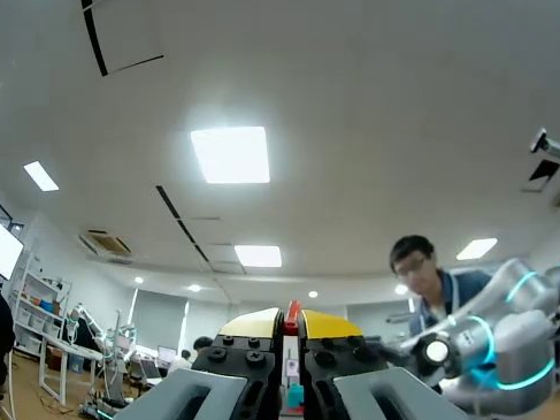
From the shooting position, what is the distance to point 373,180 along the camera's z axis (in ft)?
6.891

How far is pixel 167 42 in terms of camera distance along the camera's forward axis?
1.154 m

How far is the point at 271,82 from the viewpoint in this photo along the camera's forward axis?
4.674ft

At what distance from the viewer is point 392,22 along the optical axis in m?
0.984

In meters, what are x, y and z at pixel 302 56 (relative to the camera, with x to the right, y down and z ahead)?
(0.127, -0.927, 1.264)

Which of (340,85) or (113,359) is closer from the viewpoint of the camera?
(340,85)

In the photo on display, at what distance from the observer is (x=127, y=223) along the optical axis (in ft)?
9.472

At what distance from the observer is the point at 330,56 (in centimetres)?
124.8

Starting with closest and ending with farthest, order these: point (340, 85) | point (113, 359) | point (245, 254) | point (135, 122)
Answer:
1. point (340, 85)
2. point (135, 122)
3. point (113, 359)
4. point (245, 254)

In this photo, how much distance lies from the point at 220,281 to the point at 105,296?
10.268 ft

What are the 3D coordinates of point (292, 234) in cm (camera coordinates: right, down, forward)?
(14.9, 28.7, 288.5)

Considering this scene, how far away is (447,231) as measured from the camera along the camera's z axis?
2.770 metres

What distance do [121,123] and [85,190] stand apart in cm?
138.6

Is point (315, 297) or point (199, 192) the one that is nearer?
point (199, 192)

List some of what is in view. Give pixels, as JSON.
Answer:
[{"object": "red tape", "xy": [290, 314]}]

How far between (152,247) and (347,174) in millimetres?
3056

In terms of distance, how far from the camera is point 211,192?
2.346m

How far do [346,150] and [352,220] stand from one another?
1.008m
